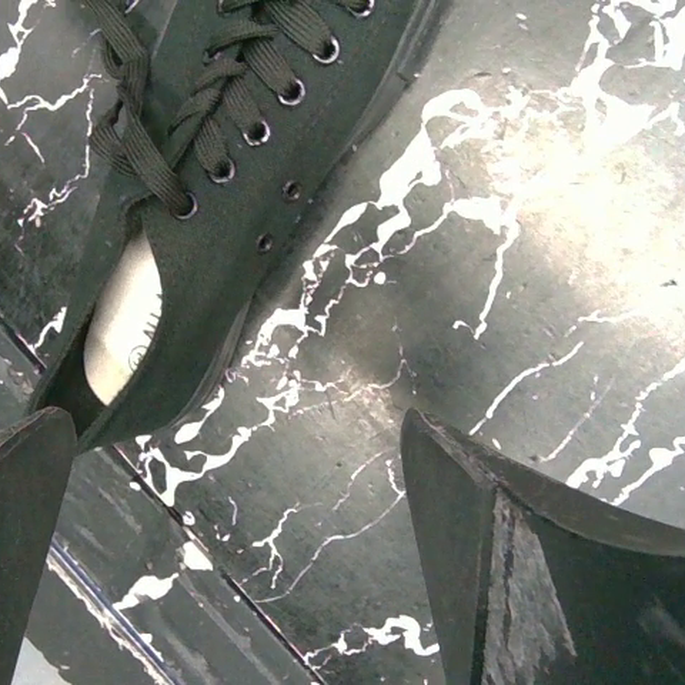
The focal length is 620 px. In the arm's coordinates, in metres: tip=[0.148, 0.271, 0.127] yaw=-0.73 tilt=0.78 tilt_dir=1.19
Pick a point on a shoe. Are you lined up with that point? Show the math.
Shoe: pixel (274, 77)
Going straight down, the gripper lands at: (329, 351)
Gap right in the picture ≈ -0.007 m
Gap up in the picture ≈ 0.095 m
Picture right, in the arm's axes = (cos(yaw), sin(yaw)) = (cos(-0.73), sin(-0.73)) = (0.745, -0.667)
Picture up, in the arm's axes = (-sin(yaw), cos(yaw)) = (0.667, 0.745)
Move = gap right × picture right + gap up × picture up = -0.007 × (0.745, -0.667) + 0.095 × (0.667, 0.745) = (0.058, 0.075) m
Target = tip + move = (0.148, 0.271) + (0.058, 0.075) = (0.206, 0.346) m
Length of the move = √(0.058² + 0.075²) = 0.095 m
Lined up (within 0.02 m)? 0.095 ≥ 0.02, so no
